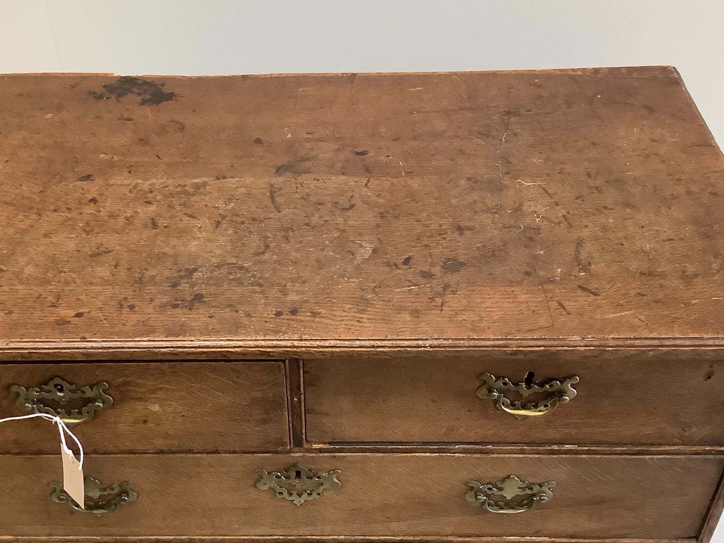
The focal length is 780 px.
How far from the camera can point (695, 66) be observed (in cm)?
146

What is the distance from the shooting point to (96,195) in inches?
43.4

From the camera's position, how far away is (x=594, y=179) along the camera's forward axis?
1139 mm

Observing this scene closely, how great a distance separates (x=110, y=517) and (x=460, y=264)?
636mm

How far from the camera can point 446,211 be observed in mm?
1087

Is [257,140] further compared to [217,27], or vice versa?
[217,27]

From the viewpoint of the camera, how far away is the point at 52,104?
125 centimetres

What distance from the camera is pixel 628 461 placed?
1.09 meters

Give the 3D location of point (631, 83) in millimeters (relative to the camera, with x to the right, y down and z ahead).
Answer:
(448, -314, 1301)

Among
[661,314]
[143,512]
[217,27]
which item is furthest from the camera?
[217,27]

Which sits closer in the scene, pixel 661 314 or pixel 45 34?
pixel 661 314

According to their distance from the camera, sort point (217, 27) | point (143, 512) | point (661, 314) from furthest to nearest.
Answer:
point (217, 27), point (143, 512), point (661, 314)

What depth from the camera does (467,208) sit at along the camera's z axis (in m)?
1.09

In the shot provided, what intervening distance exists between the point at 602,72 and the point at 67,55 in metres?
1.02

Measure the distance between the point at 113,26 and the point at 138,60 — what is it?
8 cm

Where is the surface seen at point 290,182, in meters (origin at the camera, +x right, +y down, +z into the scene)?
(-0.10, -0.13, 1.13)

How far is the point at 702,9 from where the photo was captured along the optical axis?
4.57 ft

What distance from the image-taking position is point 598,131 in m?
1.22

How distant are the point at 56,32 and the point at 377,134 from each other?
28.5 inches

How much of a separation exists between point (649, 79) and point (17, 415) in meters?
1.10

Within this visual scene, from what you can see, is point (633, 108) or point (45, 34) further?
point (45, 34)

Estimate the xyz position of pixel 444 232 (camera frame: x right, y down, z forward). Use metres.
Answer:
(0.11, -0.05, 1.06)

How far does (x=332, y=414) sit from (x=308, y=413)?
0.03m
